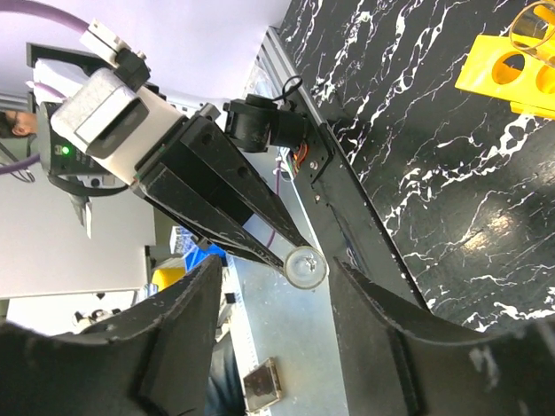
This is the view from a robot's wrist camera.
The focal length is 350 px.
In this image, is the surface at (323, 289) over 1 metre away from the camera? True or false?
False.
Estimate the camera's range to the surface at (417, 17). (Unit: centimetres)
About 41.9 centimetres from the camera.
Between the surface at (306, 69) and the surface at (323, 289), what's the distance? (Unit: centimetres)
~39.1 centimetres
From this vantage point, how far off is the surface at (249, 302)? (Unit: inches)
It's 31.6 inches away.
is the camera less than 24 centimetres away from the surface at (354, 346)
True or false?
True.
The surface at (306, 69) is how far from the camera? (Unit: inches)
Approximately 25.0 inches.
